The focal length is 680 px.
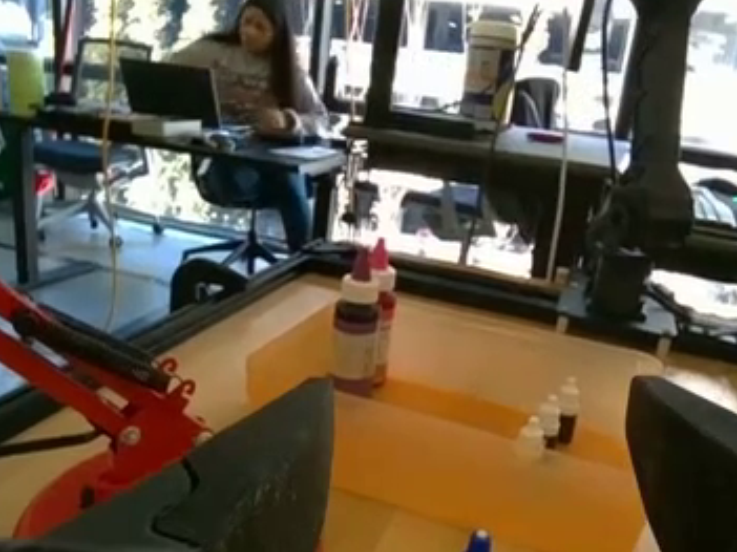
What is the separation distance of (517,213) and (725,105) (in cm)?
239.7

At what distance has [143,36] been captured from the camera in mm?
3669

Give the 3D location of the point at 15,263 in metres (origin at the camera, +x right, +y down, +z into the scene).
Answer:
(-1.535, -0.053, 3.035)

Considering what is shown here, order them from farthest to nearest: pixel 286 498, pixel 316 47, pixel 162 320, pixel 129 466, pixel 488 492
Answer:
pixel 316 47, pixel 162 320, pixel 488 492, pixel 129 466, pixel 286 498

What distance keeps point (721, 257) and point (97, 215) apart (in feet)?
11.169

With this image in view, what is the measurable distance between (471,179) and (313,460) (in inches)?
42.03

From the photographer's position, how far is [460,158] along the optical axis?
1.119 meters

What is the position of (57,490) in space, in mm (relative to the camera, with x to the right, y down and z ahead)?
(-151, 104, 335)

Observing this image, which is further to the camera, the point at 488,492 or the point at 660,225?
the point at 660,225

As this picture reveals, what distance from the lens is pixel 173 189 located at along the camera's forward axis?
12.082 feet

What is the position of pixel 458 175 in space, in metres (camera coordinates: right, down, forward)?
(0.152, -0.168, 1.133)

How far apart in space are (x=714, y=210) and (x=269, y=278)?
82.5 centimetres

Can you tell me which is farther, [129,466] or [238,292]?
[238,292]

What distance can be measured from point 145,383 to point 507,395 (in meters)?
0.322

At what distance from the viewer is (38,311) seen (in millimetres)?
273

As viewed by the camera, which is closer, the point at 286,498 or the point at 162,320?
the point at 286,498

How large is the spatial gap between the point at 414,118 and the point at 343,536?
92.5cm

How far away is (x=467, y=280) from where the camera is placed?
84.4 centimetres

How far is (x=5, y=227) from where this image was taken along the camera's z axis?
3581mm

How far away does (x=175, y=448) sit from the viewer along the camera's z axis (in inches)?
12.74

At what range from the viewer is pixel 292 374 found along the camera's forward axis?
46.2 centimetres

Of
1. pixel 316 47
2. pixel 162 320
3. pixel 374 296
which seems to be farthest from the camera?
pixel 316 47

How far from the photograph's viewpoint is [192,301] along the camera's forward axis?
0.703 meters
